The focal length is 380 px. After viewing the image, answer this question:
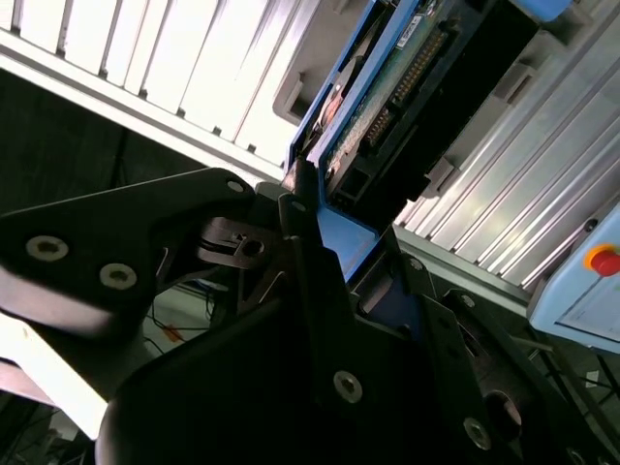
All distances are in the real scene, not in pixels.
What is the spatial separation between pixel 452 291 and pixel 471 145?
322mm

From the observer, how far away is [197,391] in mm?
59

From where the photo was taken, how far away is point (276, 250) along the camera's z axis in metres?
0.101

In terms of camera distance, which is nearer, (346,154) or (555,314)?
(346,154)

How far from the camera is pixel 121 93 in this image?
37.9 cm

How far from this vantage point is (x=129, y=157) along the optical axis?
4.139ft

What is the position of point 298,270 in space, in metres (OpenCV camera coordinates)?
(-0.002, 0.009, 0.087)

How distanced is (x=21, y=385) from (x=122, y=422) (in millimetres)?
45

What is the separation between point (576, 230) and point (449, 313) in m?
0.469

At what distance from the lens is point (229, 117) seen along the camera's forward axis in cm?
39.3

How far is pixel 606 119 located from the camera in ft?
1.300

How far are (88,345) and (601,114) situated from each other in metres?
0.494

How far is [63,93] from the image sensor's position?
0.375 m

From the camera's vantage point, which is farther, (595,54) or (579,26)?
(595,54)

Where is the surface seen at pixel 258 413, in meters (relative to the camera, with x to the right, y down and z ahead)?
(-0.008, 0.029, 0.061)

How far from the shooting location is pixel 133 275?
7.0cm

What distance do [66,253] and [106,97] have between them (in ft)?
1.236

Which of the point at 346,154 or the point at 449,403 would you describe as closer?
the point at 449,403

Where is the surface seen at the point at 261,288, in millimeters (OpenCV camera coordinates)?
(-13, 15, 101)

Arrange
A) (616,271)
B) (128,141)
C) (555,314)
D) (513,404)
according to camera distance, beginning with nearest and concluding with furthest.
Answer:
1. (513,404)
2. (616,271)
3. (555,314)
4. (128,141)

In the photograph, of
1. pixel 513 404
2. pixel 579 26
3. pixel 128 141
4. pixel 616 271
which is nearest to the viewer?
pixel 513 404

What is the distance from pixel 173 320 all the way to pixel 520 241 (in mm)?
1277

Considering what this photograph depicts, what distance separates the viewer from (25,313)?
0.216 feet
